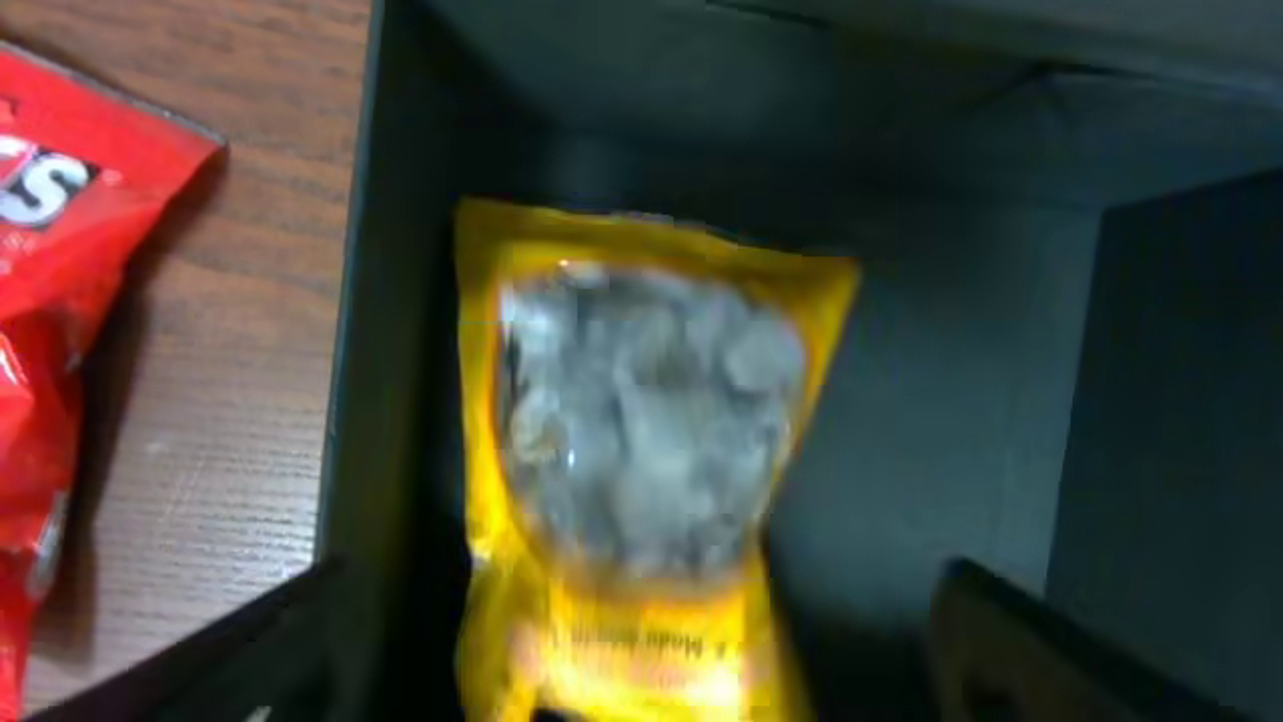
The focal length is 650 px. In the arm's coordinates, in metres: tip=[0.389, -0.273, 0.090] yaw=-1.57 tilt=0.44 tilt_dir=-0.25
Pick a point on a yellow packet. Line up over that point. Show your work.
Yellow packet: at (642, 442)
Going straight down, the gripper lands at: (614, 499)
Gap right in the image ≈ 0.007 m
Gap up in the image ≈ 0.013 m
Image right, in the arm's axes = (cos(yaw), sin(yaw)) = (cos(-1.57), sin(-1.57)) = (0.001, -1.000)
Image up, in the arm's axes = (-sin(yaw), cos(yaw)) = (1.000, 0.001)
Move = gap right × image right + gap up × image up = 0.007 × (0.001, -1.000) + 0.013 × (1.000, 0.001) = (0.013, -0.007) m
New position = tip + move = (0.389, -0.273) + (0.013, -0.007) = (0.402, -0.280) m
Length of the move = √(0.013² + (-0.007)²) = 0.015 m
Lined up before moving (within 0.02 m)? 0.015 < 0.02, so yes
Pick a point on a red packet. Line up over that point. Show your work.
Red packet: at (59, 301)
Going straight down, the gripper lands at: (614, 499)
Gap right in the image ≈ -0.133 m
Gap up in the image ≈ 0.045 m
Image right, in the arm's axes = (cos(yaw), sin(yaw)) = (cos(-1.57), sin(-1.57)) = (0.001, -1.000)
Image up, in the arm's axes = (-sin(yaw), cos(yaw)) = (1.000, 0.001)
Move = gap right × image right + gap up × image up = -0.133 × (0.001, -1.000) + 0.045 × (1.000, 0.001) = (0.045, 0.133) m
New position = tip + move = (0.389, -0.273) + (0.045, 0.133) = (0.434, -0.140) m
Length of the move = √(0.045² + 0.133²) = 0.140 m
Lined up before moving (within 0.02 m)? 0.140 ≥ 0.02, so no
